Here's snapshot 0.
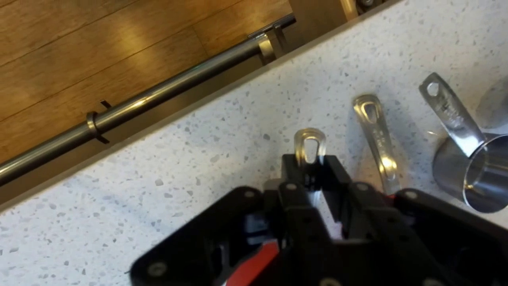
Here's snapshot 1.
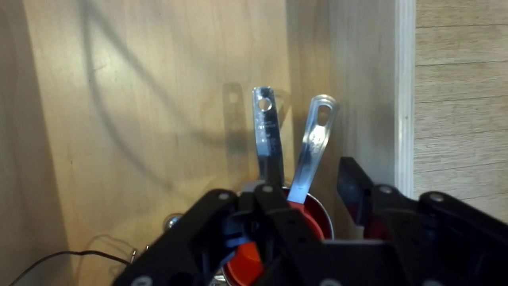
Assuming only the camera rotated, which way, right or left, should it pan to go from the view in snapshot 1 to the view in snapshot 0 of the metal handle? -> left
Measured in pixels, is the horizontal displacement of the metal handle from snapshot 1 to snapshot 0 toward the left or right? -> right
